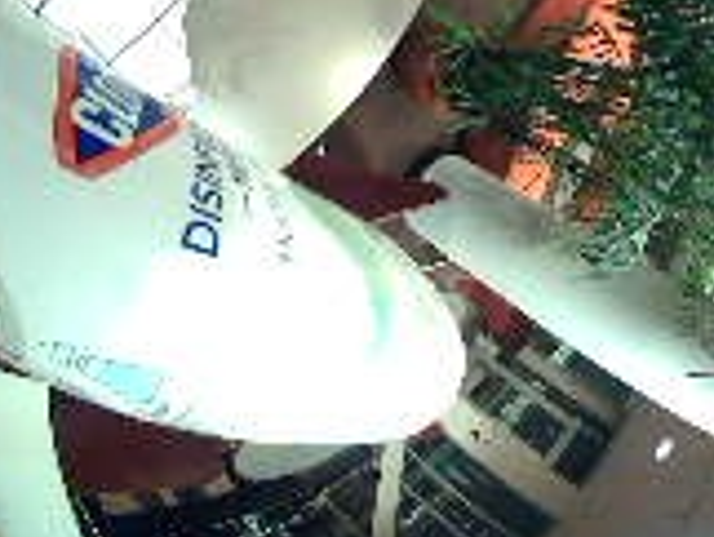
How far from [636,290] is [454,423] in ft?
10.29

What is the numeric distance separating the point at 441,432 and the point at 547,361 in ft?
6.47

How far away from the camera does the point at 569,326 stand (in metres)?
1.32

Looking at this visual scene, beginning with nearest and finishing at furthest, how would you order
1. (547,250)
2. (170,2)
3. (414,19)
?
1. (170,2)
2. (414,19)
3. (547,250)

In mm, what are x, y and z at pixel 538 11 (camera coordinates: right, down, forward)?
(1239, -1674, 1587)

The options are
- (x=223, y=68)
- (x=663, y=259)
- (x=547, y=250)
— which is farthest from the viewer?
(x=663, y=259)

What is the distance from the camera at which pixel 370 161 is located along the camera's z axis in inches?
62.46

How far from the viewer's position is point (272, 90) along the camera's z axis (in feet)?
1.01

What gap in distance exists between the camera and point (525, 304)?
1.50 metres

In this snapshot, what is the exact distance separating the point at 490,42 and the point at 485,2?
72.0 cm

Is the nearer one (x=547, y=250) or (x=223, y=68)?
(x=223, y=68)

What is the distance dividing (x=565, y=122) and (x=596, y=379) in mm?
4731

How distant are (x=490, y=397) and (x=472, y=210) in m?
3.96

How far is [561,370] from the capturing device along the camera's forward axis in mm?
4380

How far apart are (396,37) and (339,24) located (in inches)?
3.56

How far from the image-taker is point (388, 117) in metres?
1.46

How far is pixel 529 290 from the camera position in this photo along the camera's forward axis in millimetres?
1431

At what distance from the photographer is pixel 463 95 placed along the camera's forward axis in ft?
3.31

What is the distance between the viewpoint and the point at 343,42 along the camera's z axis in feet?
1.02

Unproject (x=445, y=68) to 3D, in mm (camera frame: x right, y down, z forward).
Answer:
(315, -705, 1025)

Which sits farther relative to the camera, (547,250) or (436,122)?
(436,122)

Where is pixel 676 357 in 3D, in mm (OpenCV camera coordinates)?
(1188, 468, 983)

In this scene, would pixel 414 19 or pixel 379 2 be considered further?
pixel 414 19
